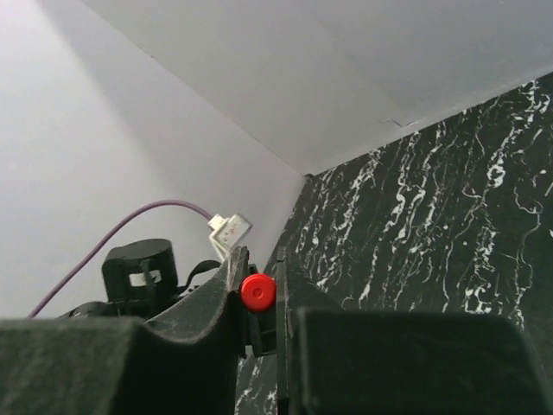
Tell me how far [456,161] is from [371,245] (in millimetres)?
192

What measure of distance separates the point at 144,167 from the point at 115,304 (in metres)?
0.55

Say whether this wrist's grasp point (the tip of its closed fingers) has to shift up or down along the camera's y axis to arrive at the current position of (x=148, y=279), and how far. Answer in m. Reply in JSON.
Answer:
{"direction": "down", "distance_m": 0.052}

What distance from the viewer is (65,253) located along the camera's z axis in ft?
2.50

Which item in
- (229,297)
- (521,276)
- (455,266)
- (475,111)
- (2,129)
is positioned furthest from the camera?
(2,129)

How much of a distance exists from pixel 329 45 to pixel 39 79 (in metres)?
0.61

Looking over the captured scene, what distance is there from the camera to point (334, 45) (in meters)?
0.70

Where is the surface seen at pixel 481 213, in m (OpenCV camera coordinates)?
(0.273, 0.008, 0.490)

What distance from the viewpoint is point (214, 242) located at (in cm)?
42.1

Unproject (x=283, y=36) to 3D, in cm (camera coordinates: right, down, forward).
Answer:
(1.5, -33.7, 74.2)

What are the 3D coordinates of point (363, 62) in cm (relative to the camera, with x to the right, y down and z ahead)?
(16.5, -27.4, 70.7)

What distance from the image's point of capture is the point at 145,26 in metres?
0.88

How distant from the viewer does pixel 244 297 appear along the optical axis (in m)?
0.09

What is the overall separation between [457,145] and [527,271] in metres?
0.28

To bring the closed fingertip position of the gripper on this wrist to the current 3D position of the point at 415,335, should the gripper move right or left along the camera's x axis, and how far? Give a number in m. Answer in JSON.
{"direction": "right", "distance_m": 0.018}

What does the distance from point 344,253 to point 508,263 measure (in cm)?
30.8

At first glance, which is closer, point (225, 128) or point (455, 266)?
point (455, 266)

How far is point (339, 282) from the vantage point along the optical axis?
65.1cm

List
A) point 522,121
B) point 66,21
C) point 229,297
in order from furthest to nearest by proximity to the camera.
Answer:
point 66,21
point 522,121
point 229,297

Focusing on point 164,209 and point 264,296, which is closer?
point 264,296

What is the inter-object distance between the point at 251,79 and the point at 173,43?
206mm

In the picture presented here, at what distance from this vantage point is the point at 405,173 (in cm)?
68.6

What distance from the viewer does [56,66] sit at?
0.82 meters

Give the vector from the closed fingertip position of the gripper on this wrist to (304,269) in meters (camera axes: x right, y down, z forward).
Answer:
(0.063, 0.108, 0.622)

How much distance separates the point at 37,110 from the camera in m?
0.79

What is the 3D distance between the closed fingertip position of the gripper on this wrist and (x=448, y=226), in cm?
44.9

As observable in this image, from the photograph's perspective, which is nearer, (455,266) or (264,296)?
(264,296)
